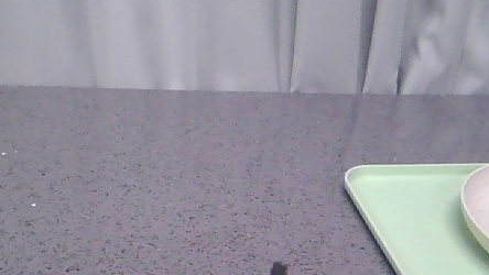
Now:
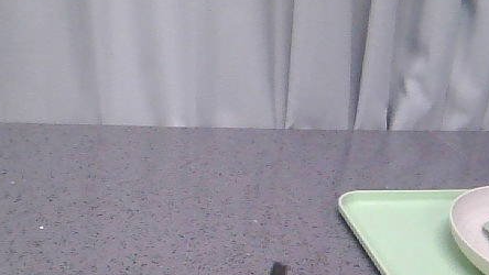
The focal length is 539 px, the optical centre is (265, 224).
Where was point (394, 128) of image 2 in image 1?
[405, 92]
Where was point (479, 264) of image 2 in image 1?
out of view
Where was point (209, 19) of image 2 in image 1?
out of view
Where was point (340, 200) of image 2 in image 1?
[346, 175]
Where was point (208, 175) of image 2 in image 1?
[208, 145]
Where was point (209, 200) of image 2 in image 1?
[209, 174]
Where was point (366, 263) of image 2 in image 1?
[371, 245]
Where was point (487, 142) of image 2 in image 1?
out of view
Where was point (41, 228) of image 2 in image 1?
[33, 205]
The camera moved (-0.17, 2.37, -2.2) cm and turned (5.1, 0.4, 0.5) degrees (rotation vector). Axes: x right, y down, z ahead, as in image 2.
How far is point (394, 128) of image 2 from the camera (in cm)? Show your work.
Match in image 1: (405, 92)
Lens distortion: small
With the camera's turn undone = (405, 92) rotated by (-5.1, -0.4, -0.5) degrees = (398, 141)
Disparity in y = 141 - 128 = 13 px
Pixels from centre = 141 - 224 = -83 px
Depth = (focal length * move down - pixels from centre * move ahead) / disparity = (539 * 2.37 - (-83) * (-2.2)) / 13 = (1277.43 - 182.6) / 13 = 1094.83 / 13 = 84.2 cm
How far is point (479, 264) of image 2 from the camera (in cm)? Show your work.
Match in image 1: out of view, so can't triangulate
Estimated depth ≈ 46.0 cm
